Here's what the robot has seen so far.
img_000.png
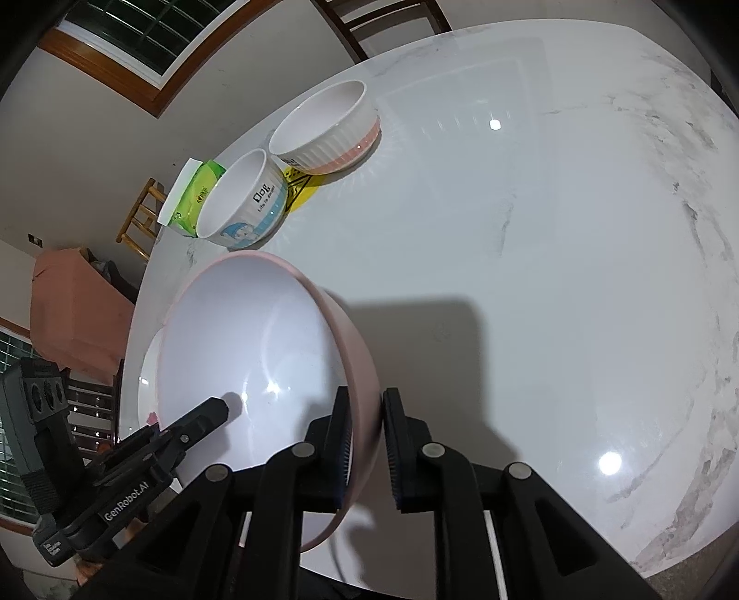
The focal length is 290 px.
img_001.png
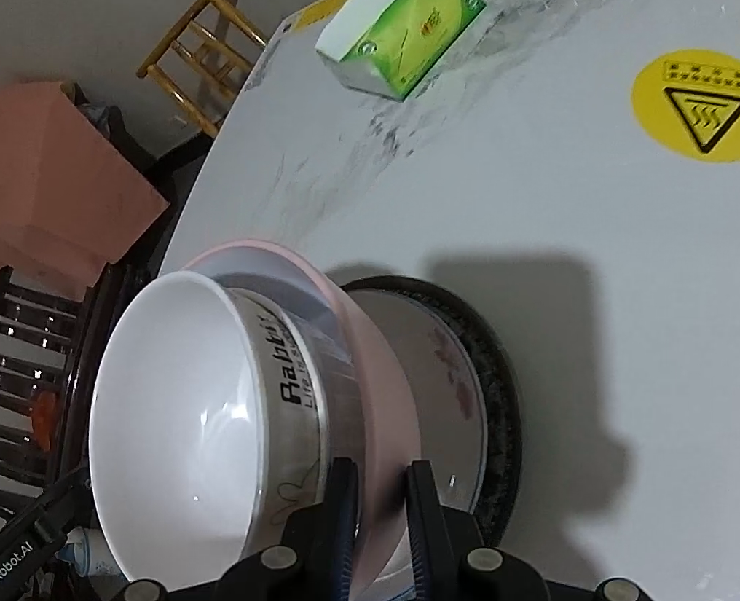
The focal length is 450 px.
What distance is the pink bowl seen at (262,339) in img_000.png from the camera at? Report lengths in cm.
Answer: 17.7
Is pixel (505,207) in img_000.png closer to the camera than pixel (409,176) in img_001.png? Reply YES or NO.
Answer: YES.
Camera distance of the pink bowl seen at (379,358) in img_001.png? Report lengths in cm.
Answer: 12.6
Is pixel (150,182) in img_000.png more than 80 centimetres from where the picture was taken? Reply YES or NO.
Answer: YES.
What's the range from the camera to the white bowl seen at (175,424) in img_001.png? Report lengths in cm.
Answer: 17.3
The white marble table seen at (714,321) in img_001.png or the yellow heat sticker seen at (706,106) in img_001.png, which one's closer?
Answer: white marble table
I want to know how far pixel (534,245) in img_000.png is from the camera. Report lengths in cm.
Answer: 14.8
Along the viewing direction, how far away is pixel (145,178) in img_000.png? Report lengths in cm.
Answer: 103.7
